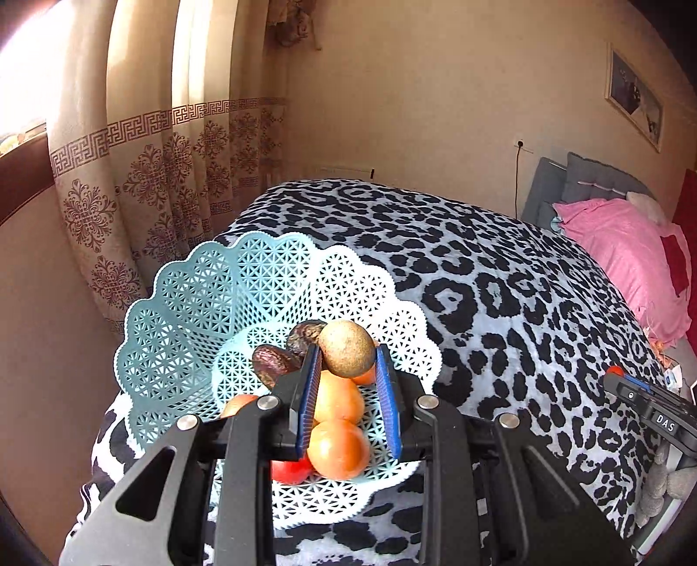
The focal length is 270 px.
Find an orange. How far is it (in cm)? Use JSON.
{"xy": [340, 449], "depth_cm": 12.2}
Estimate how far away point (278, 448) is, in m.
0.067
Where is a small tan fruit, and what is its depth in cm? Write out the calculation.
Location: (347, 346)
Endpoints: (338, 320), (357, 376)
Apparent size = √((357 − 338)² + (376 − 320)²) = 59 px
True size ≈ 2.7 cm
Depth = focal length × true size ÷ apparent size = 270 × 2.7 ÷ 59 = 12.4 cm
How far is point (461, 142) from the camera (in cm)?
137.5
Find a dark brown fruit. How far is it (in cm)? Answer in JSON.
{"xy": [272, 362], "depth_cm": 16.2}
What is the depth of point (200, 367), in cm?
17.8
